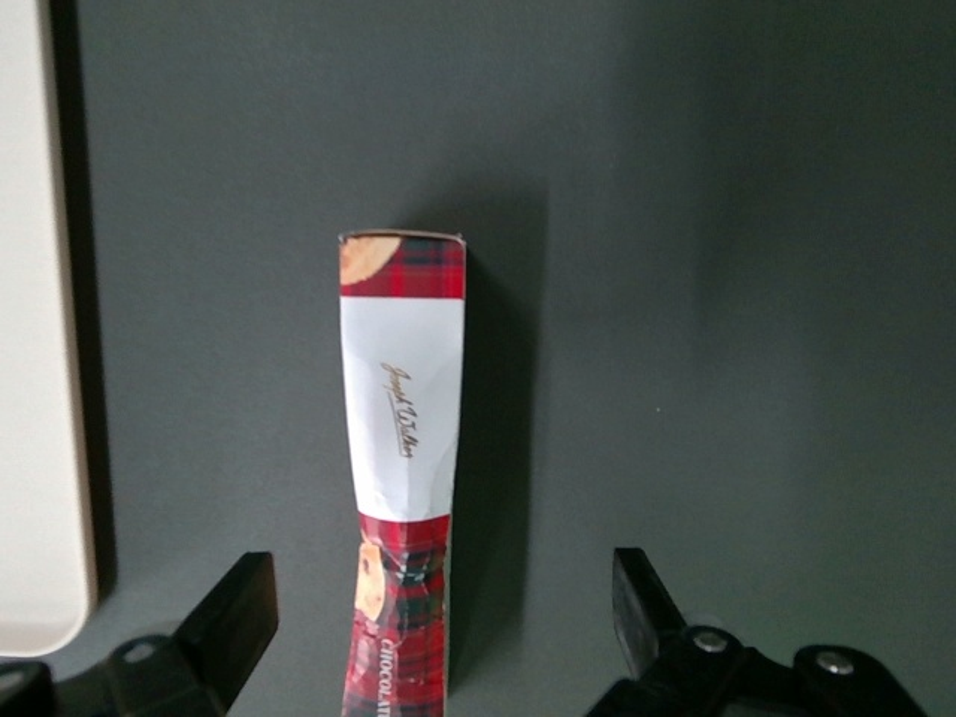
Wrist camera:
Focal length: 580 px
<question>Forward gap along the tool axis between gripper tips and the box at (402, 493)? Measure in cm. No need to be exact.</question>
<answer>Around 3 centimeters.</answer>
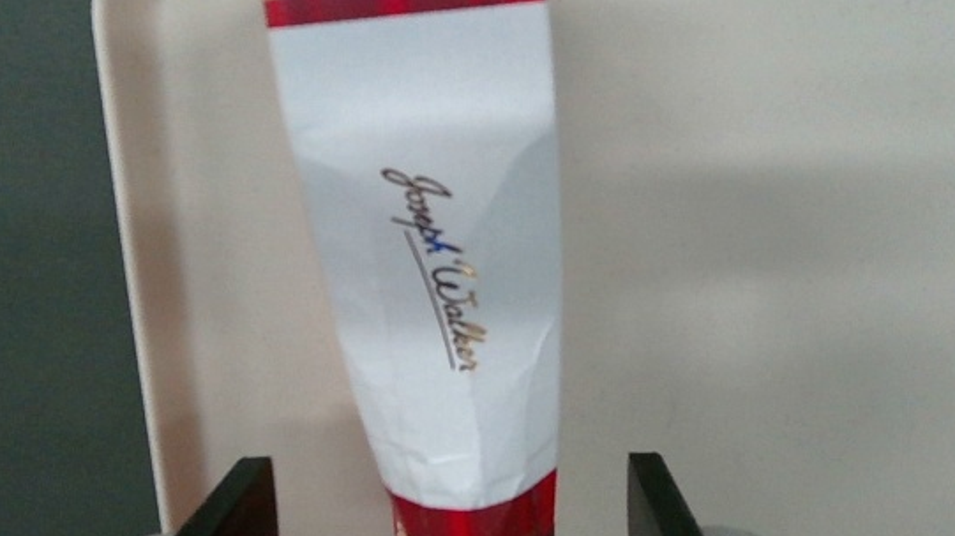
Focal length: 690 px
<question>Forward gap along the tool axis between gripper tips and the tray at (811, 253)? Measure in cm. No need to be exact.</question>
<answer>Around 4 centimeters.</answer>
